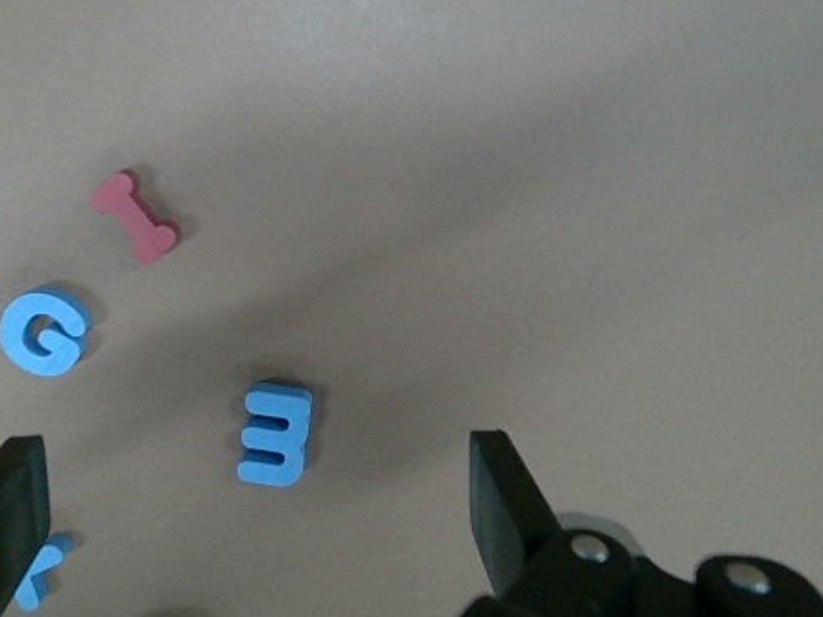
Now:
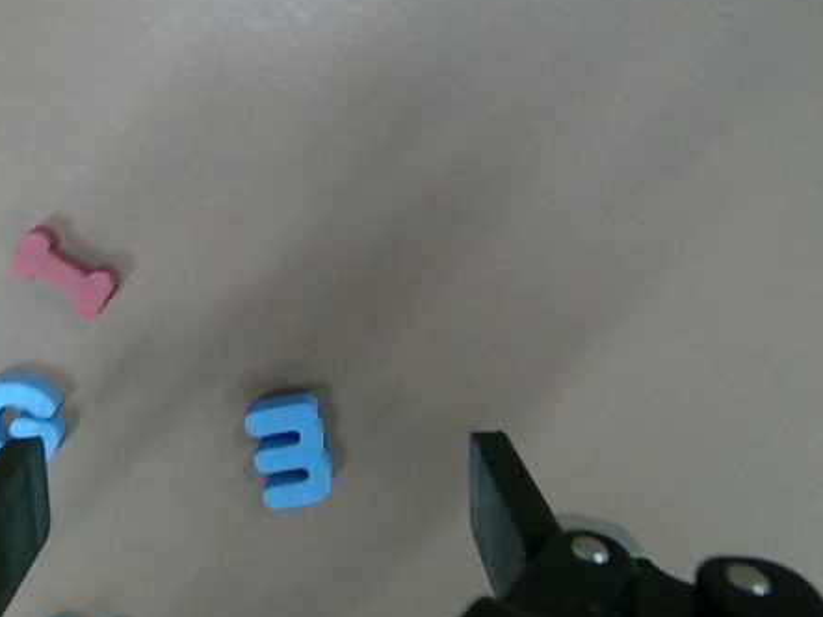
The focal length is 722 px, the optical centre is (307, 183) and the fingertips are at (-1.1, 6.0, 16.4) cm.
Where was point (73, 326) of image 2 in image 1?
[125, 265]
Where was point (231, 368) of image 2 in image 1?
[245, 350]
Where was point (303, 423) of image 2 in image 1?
[295, 414]
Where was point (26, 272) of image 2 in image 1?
[102, 205]
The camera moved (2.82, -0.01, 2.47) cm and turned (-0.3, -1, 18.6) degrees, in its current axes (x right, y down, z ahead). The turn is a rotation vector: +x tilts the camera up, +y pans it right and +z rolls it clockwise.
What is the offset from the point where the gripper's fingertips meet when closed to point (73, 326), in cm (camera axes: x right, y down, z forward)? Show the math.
Same point in image 1: (125, 265)
Lens distortion: small
Corrected for the turn = (125, 265) rotated by (0.3, 1, -18.6) degrees = (173, 312)
Shift in x = 173 - 73 = 100 px
Pixels from centre = 173 - 307 = -134 px
Depth = (focal length × move right - pixels from centre × move ahead) / shift = (722 × 2.82 - (-134) × 2.47) / 100 = (2036.04 - (-330.98)) / 100 = 2367.02 / 100 = 23.7 cm
Right of the camera = (x - centre x) × depth / focal length = (73 - 307) × 23.7 / 722 = -7.7 cm
Down from the camera = (y - centre y) × depth / focal length = (326 - 183) × 23.7 / 722 = 4.7 cm
Offset = (right, down, depth) - fingertips = (-7.7, 4.7, 23.7) - (-1.1, 6.0, 16.4) = (-6.6, -1.3, 7.3) cm
Between the fingers? no
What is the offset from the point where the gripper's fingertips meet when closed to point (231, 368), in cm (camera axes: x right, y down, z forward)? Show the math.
Same point in image 1: (245, 350)
Lens distortion: small
Corrected for the turn = (245, 350) rotated by (0.3, 1, -18.6) degrees = (313, 355)
Shift in x = 313 - 231 = 82 px
Pixels from centre = 313 - 307 = 6 px
Depth = (focal length × move right - pixels from centre × move ahead) / shift = (722 × 2.82 - 6 × 2.47) / 82 = (2036.04 - 14.82) / 82 = 2021.22 / 82 = 24.6 cm
Right of the camera = (x - centre x) × depth / focal length = (231 - 307) × 24.6 / 722 = -2.6 cm
Down from the camera = (y - centre y) × depth / focal length = (368 - 183) × 24.6 / 722 = 6.3 cm
Offset = (right, down, depth) - fingertips = (-2.6, 6.3, 24.6) - (-1.1, 6.0, 16.4) = (-1.5, 0.3, 8.2) cm
Between the fingers? no
